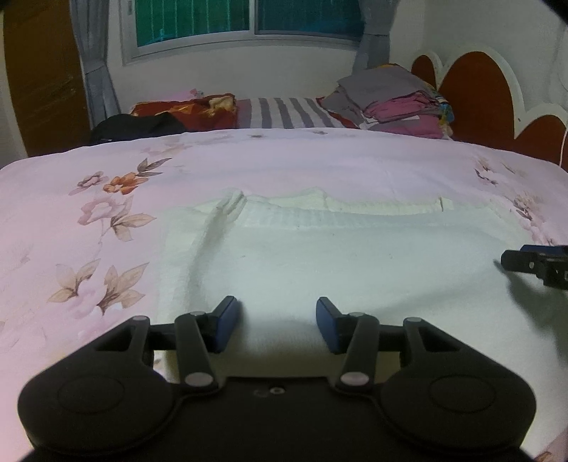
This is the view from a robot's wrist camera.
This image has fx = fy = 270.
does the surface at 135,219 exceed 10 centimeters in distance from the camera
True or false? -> true
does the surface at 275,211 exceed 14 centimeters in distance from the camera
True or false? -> true
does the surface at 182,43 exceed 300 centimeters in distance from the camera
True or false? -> false
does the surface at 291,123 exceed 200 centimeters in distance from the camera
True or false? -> false
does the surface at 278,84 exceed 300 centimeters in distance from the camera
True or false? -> false
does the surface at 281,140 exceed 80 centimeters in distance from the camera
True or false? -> false
